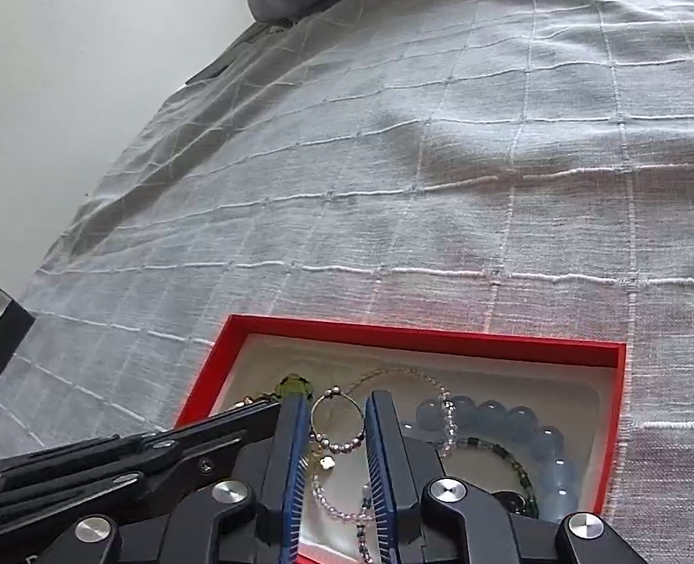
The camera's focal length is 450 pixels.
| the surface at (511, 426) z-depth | 13 cm. |
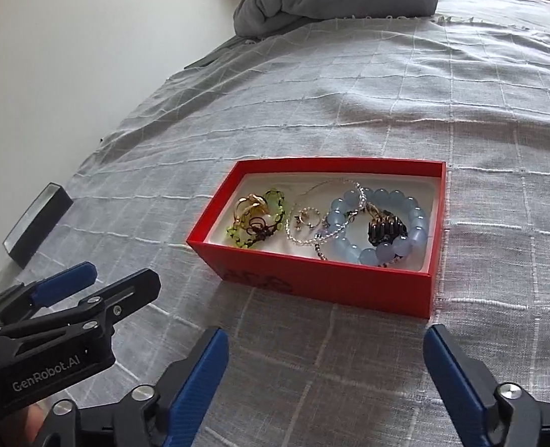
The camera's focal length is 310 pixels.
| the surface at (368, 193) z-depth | 21 cm. |
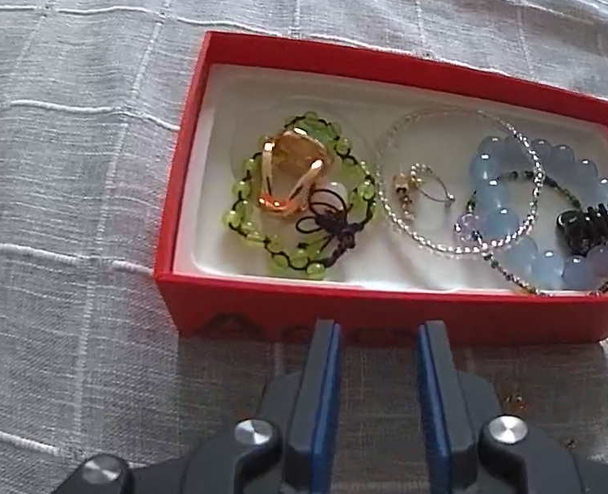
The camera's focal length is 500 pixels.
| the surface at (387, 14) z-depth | 26 cm. |
